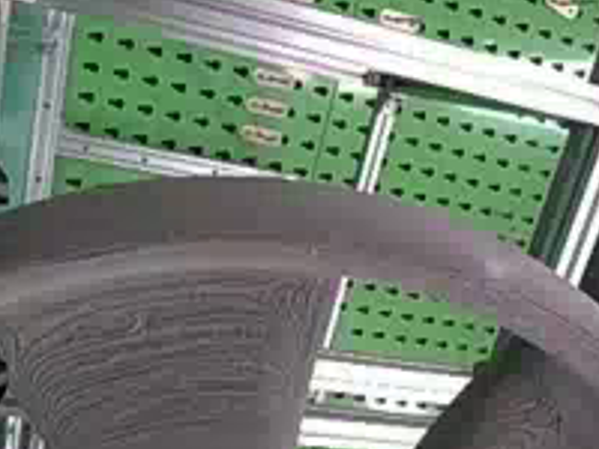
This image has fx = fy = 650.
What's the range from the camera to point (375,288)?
Close to 1318 millimetres.
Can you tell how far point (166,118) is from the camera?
Maybe 1143 millimetres.
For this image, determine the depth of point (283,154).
Point (283,154) sits about 1208 millimetres away.
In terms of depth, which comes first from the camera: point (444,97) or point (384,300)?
Pretty sure it's point (444,97).
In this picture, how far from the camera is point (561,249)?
Maybe 414 millimetres.
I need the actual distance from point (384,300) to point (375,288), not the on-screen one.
35 millimetres or so.
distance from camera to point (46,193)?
About 1094 millimetres from the camera.
